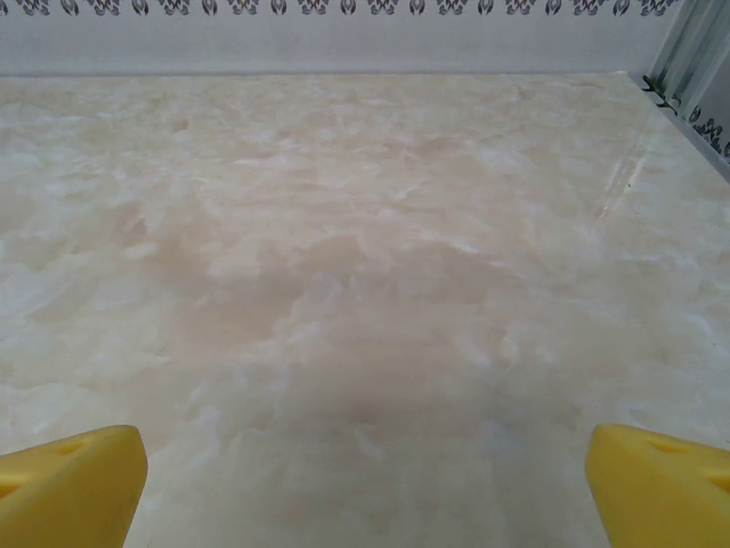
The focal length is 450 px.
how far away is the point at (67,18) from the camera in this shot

38.7 centimeters, roughly.

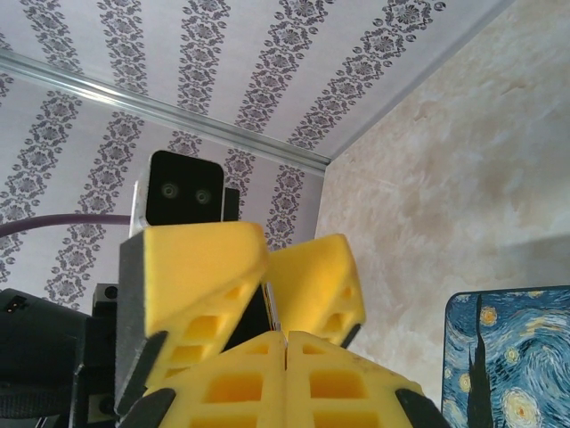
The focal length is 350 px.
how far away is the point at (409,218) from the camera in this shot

47.1 centimeters, roughly.

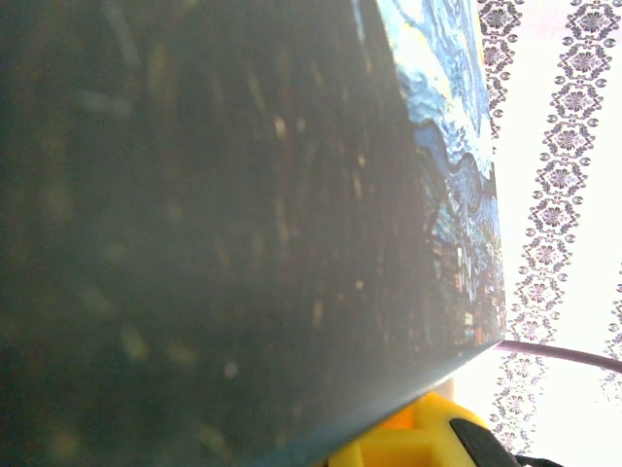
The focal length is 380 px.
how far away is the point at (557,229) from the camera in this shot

58.3 centimeters, roughly.

